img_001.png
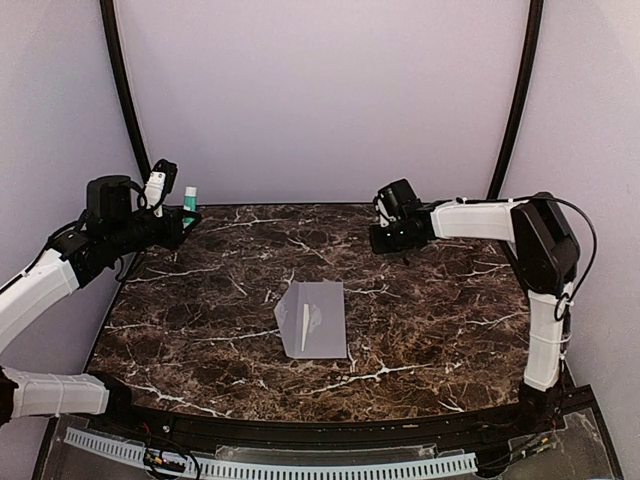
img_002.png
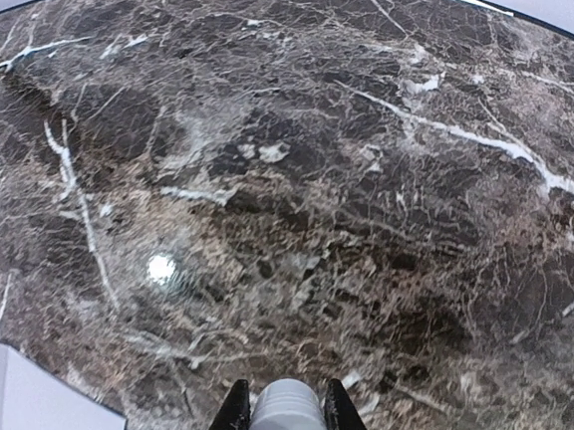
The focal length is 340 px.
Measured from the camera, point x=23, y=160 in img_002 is 21.5 centimetres away.
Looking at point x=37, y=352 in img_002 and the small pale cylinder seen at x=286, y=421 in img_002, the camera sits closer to the small pale cylinder seen at x=286, y=421 in img_002.
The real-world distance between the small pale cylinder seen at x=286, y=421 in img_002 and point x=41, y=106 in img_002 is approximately 29.7 centimetres.
